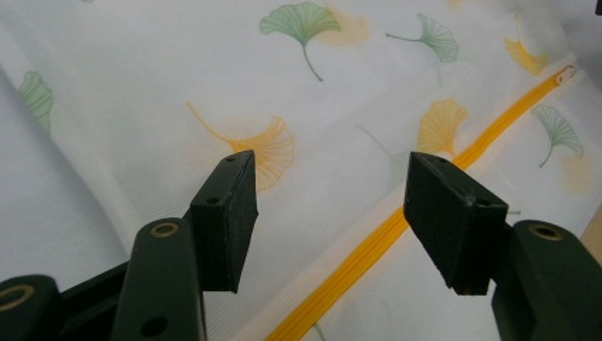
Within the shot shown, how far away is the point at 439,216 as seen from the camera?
8.6 centimetres

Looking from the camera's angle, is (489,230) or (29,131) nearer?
(489,230)

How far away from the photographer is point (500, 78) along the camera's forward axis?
0.822 feet

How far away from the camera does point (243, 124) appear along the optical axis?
0.17 metres

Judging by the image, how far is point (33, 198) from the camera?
0.13 meters

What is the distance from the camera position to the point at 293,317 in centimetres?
14.8

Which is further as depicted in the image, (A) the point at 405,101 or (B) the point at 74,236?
(A) the point at 405,101

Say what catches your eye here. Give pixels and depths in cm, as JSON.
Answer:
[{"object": "fabric", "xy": [176, 70], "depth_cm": 17.0}, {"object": "zipper", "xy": [369, 240], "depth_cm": 17.2}]

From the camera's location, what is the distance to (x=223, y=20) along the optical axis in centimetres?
18.8

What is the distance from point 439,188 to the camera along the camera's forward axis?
0.09m

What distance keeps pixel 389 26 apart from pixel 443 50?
49mm

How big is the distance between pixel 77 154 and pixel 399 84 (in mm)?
195

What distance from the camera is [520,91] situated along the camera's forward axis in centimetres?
25.3

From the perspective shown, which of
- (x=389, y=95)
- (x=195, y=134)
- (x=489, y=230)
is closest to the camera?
(x=489, y=230)

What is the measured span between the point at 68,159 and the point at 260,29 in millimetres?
129

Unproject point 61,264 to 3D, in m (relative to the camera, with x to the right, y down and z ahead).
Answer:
(-0.100, 0.039, 0.128)

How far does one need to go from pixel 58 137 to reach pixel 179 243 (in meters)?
0.12

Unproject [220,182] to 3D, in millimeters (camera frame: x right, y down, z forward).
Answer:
(-22, 3, 86)
